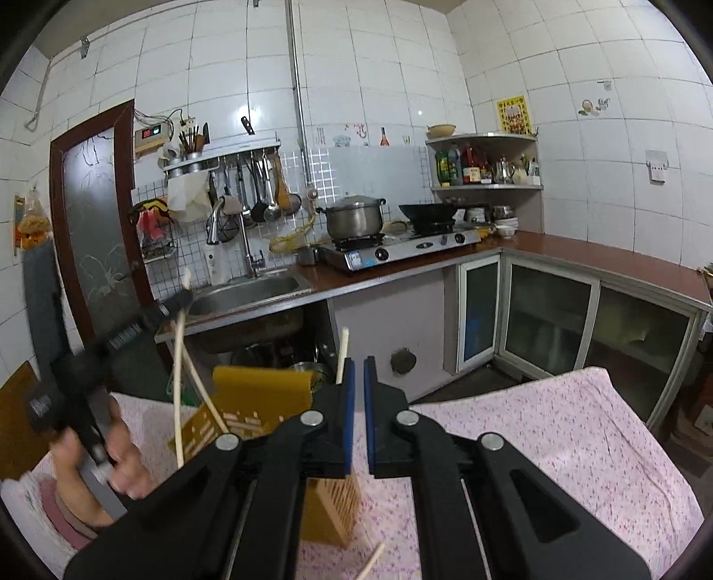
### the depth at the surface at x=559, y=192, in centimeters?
roughly 128.4cm

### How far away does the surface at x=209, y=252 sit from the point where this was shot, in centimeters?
roughly 119.2cm

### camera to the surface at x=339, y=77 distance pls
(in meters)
roughly 1.254m

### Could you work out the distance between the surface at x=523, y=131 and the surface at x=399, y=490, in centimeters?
roughly 200.8cm

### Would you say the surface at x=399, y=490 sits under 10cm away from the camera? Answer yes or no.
no

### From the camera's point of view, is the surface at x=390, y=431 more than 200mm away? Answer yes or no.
no

